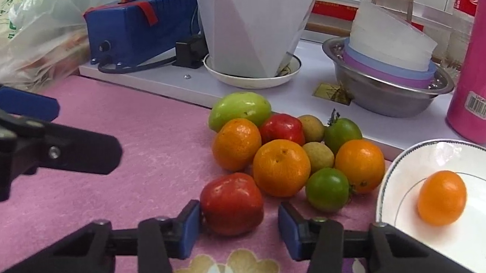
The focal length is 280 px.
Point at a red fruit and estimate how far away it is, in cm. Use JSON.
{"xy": [232, 203], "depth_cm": 14.4}
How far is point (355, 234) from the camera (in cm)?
9.1
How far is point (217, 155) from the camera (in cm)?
19.5
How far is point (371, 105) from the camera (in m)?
0.244
